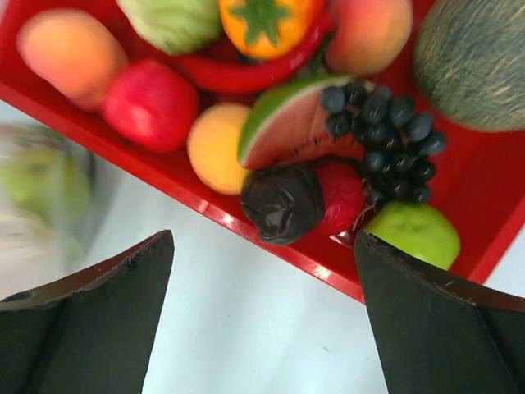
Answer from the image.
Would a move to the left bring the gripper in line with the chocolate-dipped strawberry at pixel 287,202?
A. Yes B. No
B.

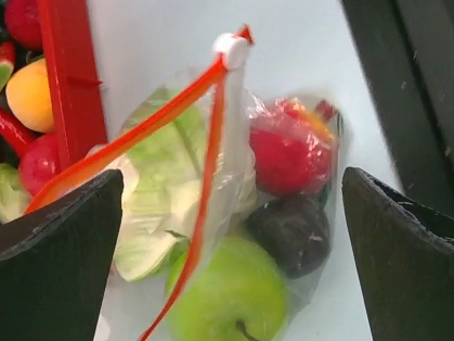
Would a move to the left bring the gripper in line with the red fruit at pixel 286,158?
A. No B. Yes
A.

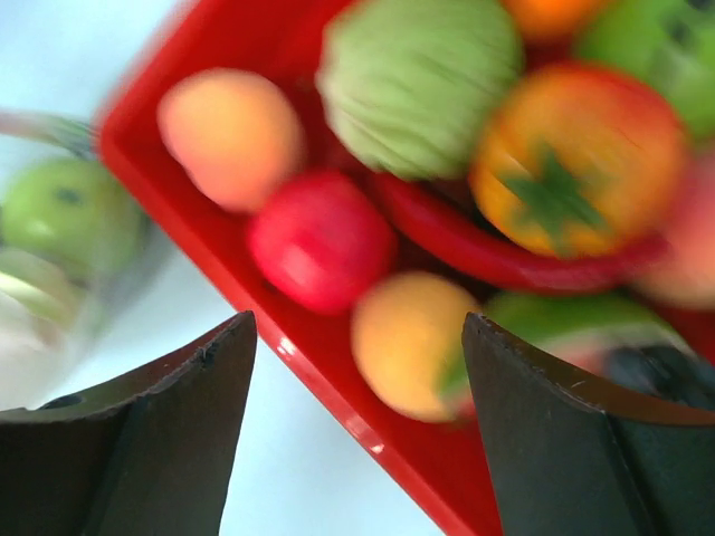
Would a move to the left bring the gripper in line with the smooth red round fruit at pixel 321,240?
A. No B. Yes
B.

